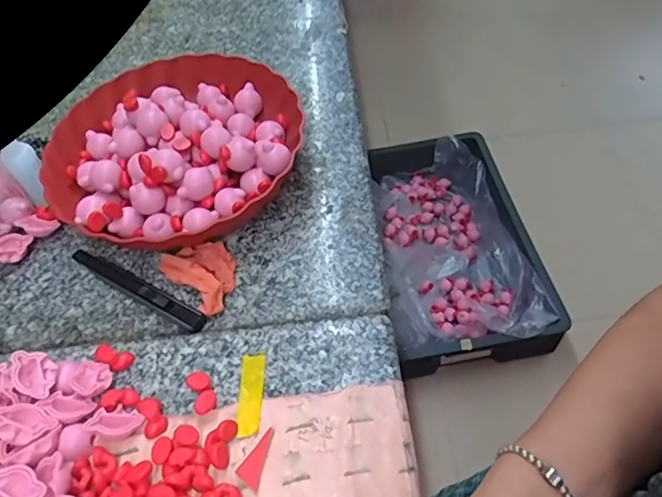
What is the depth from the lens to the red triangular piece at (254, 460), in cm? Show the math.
Edges: (271, 427), (254, 492)
Actual span across the view ~ 4.5 cm
Apparent span = sqrt((271 - 254)**2 + (492 - 427)**2) = 67 px
Focal length ~ 520 px
Distance = focal length * actual span / apparent span = 520 * 4.5 / 67 = 34.9 cm
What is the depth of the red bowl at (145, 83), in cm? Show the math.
Edges: (42, 153), (299, 151)
Actual span across the view ~ 24.9 cm
Apparent span = sqrt((299 - 42)**2 + (153 - 151)**2) = 257 px
Distance = focal length * actual span / apparent span = 520 * 24.9 / 257 = 50.4 cm
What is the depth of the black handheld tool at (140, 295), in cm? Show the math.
Edges: (74, 252), (203, 327)
Actual span across the view ~ 12.7 cm
Apparent span = sqrt((203 - 74)**2 + (327 - 252)**2) = 149 px
Distance = focal length * actual span / apparent span = 520 * 12.7 / 149 = 44.3 cm
